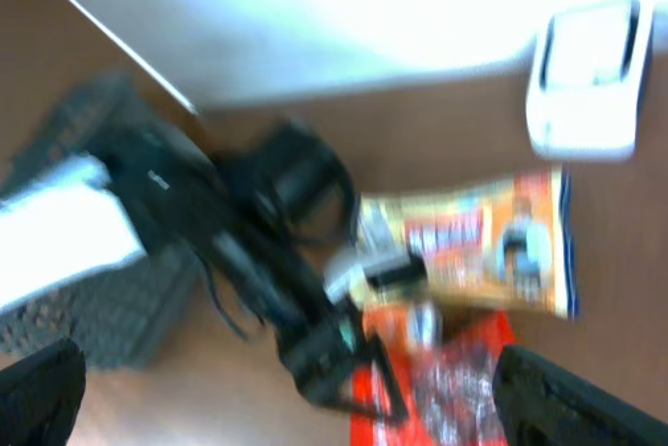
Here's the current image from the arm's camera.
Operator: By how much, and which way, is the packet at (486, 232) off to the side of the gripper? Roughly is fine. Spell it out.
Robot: Right nineteen centimetres
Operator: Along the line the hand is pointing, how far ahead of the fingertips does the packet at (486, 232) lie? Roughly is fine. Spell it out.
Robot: Twenty-nine centimetres
